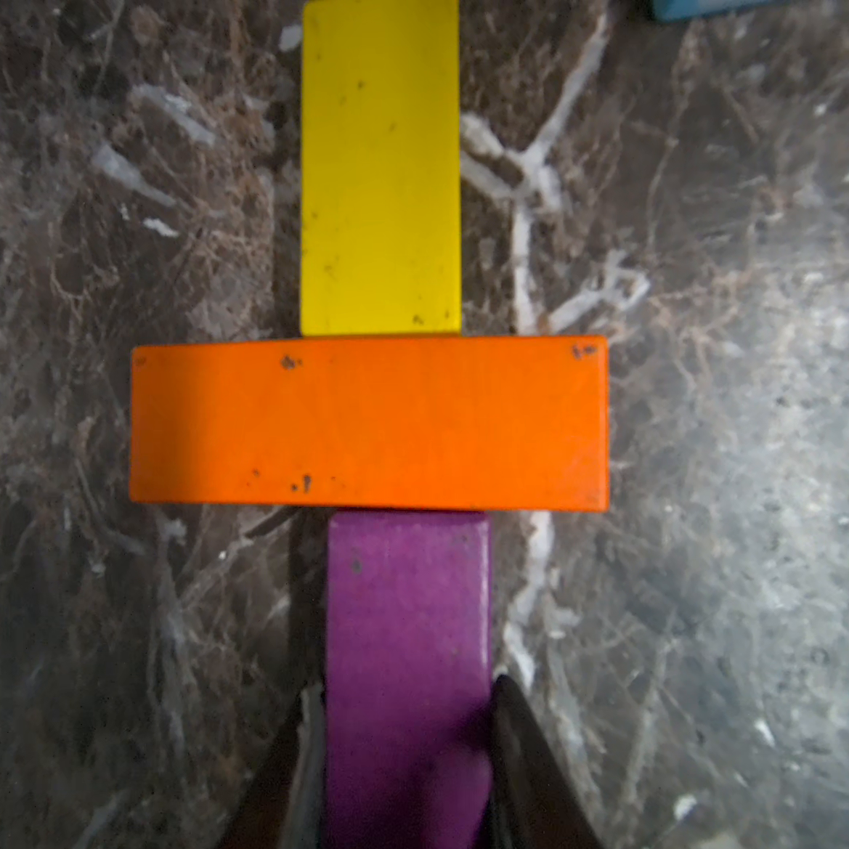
The arm's lateral step to align the jaws with the long orange block at pixel x=444, y=422 is 8 millimeters to the right.
The side offset from the fingertips to the yellow block at pixel x=381, y=165 works out to 3 millimeters to the left.
For a straight-on approach to the purple block at pixel x=410, y=561, shift the end effector 2 millimeters to the right and 28 millimeters up.
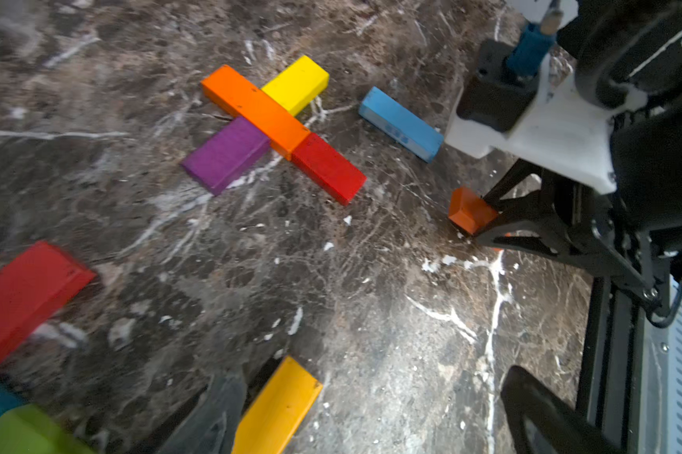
The arm's lateral step to align the jaws with the light blue block at pixel x=394, y=120 is 26 millimeters to the right.
The side offset from the fingertips to the purple block at pixel x=216, y=164 works out to 112 millimeters to the left.
For a straight-on approach to the yellow block at pixel x=300, y=82, shift the end effector 62 millimeters to the left and 90 millimeters up.
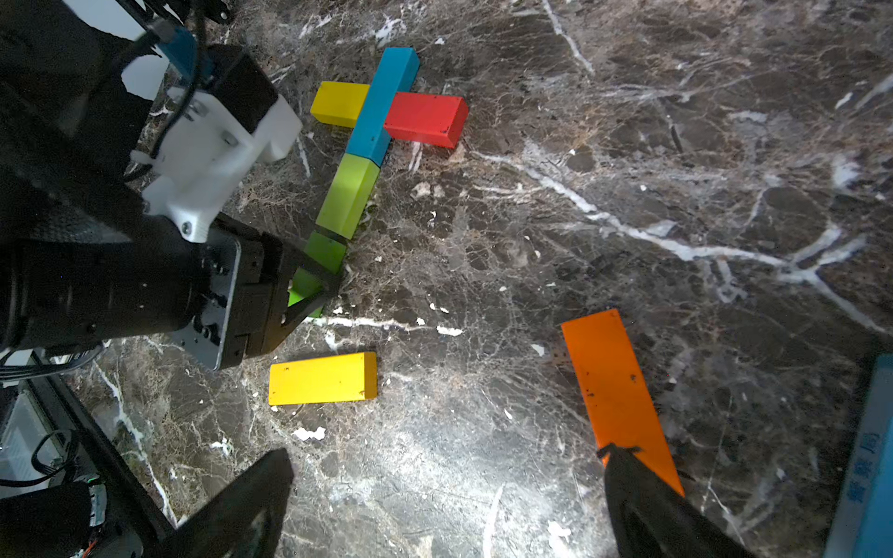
The arm's lateral step to align the jaws with the red block at pixel x=426, y=119 is 14 millimeters to the left.
The side offset from the fingertips to the long orange block at pixel x=621, y=411 works out to 86 millimeters to the right.
For a straight-on approach to the blue block at pixel x=395, y=76, shift the end effector 40 millimeters to the left and 117 millimeters up.
